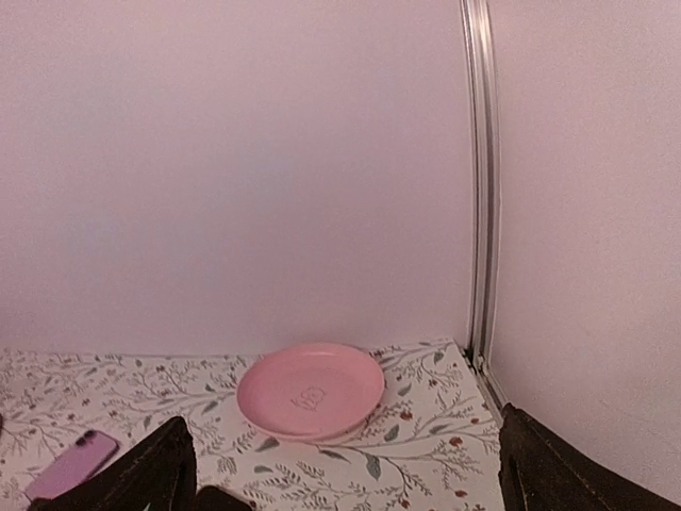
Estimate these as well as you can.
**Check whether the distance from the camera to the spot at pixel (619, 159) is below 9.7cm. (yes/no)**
no

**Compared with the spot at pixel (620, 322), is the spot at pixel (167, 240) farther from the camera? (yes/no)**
yes

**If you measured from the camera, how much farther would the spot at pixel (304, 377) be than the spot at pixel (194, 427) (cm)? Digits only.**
9

